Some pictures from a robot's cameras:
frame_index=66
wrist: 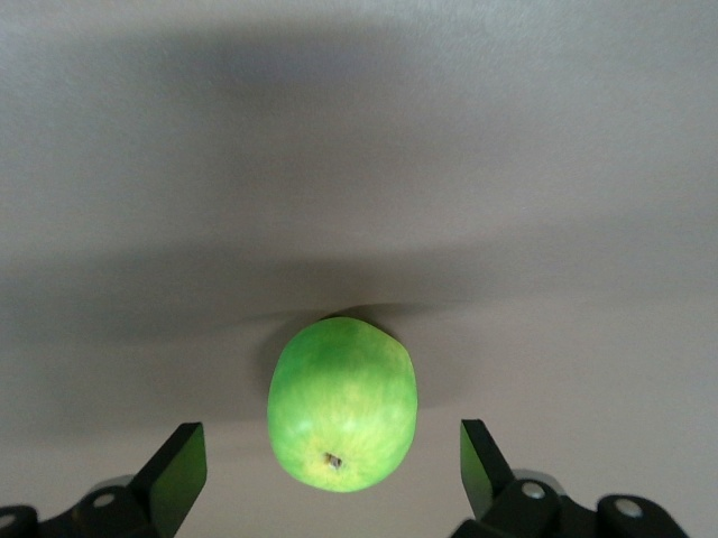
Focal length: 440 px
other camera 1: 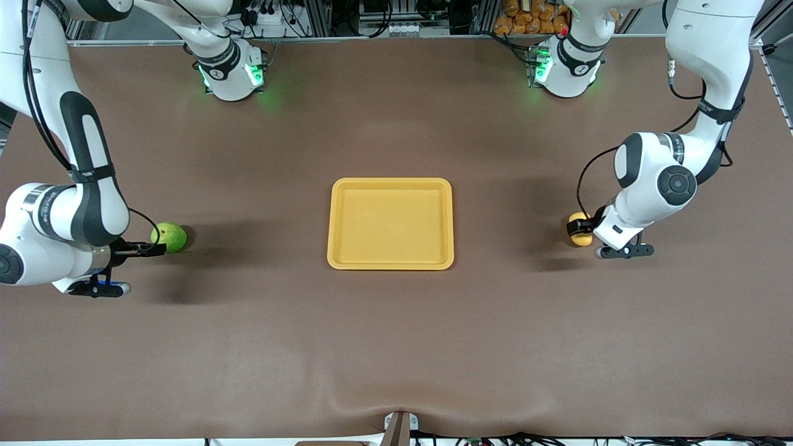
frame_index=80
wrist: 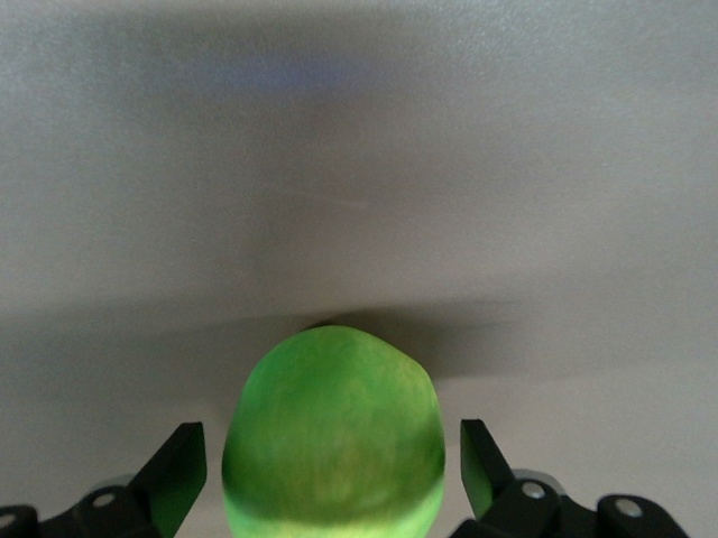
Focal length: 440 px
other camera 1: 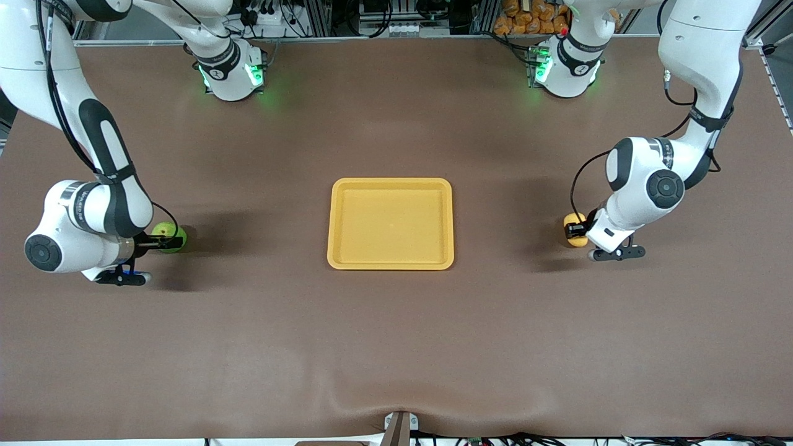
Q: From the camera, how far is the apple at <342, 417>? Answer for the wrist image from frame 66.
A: ~0.194 m
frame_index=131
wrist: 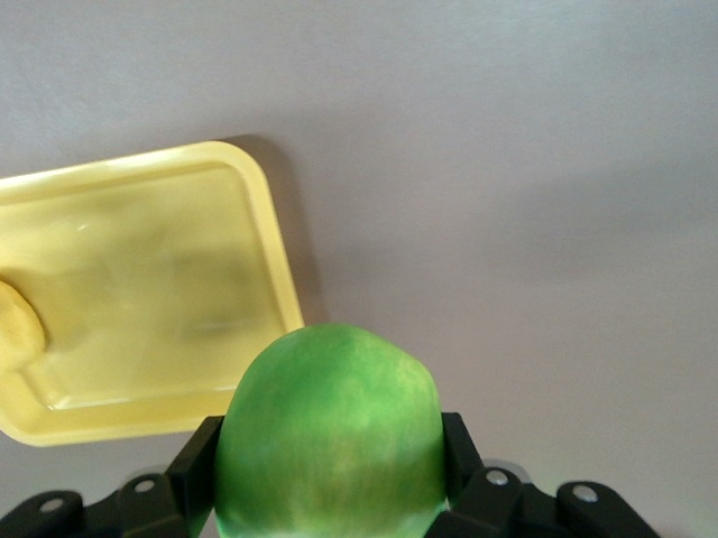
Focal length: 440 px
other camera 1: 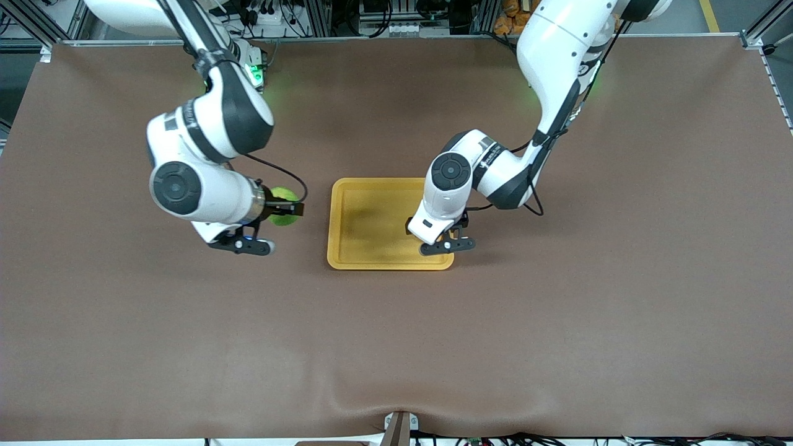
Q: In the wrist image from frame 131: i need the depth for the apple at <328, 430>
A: ~0.117 m
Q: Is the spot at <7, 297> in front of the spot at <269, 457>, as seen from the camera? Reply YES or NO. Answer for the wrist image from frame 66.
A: YES
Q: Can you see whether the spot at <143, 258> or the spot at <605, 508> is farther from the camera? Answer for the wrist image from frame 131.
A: The spot at <143, 258>
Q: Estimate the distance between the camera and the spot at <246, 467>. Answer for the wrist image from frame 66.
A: ~0.300 m
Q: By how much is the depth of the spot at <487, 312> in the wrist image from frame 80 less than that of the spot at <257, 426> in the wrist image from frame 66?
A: 0.113 m
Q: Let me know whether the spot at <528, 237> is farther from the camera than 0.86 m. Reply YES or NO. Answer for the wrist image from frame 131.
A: NO
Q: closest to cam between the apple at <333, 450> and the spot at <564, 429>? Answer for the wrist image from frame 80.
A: The apple at <333, 450>
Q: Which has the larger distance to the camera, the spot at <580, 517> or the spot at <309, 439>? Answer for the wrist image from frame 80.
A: The spot at <309, 439>
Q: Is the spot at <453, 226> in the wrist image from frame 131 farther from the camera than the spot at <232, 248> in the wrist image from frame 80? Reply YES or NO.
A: YES
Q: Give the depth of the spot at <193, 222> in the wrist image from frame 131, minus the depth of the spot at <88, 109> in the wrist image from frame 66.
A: 0.174 m
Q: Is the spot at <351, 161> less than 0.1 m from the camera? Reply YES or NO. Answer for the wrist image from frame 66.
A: NO
